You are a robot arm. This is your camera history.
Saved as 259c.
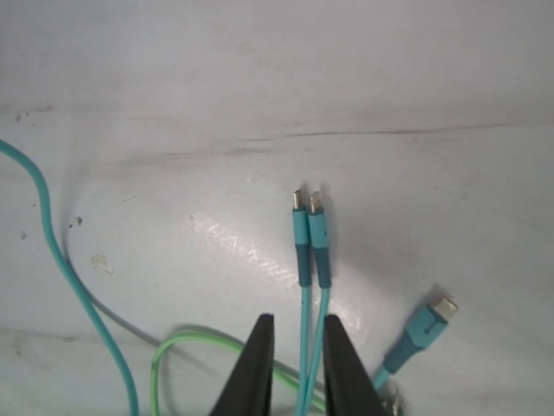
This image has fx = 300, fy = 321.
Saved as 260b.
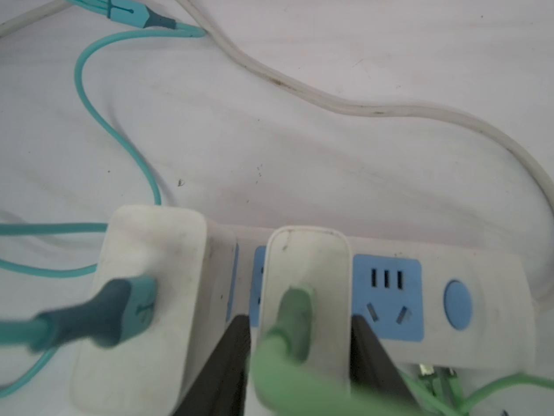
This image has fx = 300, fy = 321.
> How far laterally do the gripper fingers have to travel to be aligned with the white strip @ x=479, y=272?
right by 8.7 cm
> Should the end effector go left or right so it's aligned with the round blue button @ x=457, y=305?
right
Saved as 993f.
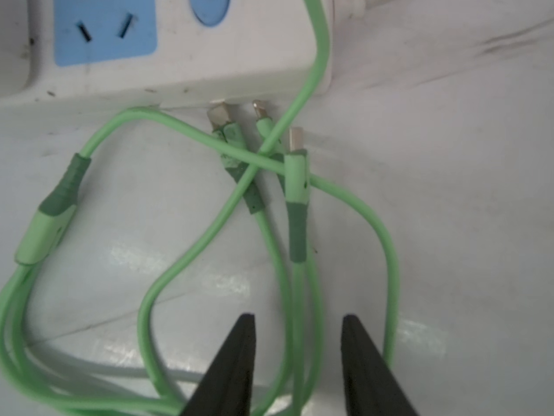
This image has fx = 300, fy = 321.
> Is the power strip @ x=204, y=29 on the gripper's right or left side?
left
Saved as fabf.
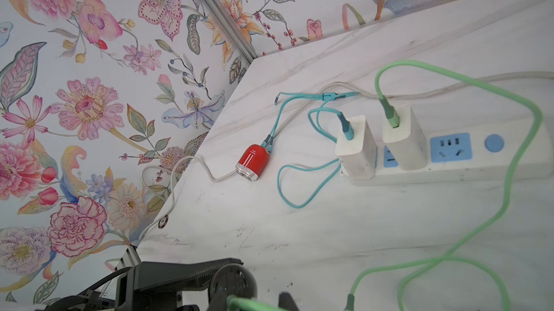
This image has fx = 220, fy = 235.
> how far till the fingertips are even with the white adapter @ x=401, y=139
16.3 cm
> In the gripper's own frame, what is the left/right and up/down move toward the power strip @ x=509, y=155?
right by 24.9 cm, up by 1.2 cm
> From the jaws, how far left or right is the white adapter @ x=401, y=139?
right by 15.2 cm
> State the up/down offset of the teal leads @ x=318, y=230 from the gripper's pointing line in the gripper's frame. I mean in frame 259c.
up by 1.2 cm
